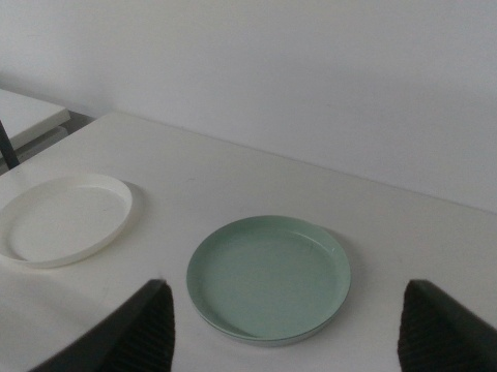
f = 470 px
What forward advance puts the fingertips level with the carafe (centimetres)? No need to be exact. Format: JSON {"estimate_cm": null}
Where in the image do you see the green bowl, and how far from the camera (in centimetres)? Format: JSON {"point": [269, 278], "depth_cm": 53}
